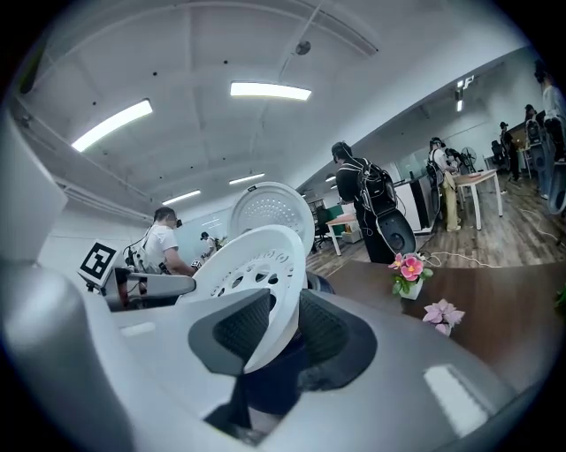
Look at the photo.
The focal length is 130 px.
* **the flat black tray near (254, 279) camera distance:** Not in frame.
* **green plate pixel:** Green plate not found.
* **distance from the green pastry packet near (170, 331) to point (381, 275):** Green pastry packet not found.
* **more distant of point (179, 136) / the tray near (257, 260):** Point (179, 136).
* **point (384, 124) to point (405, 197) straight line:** 1.35 meters.
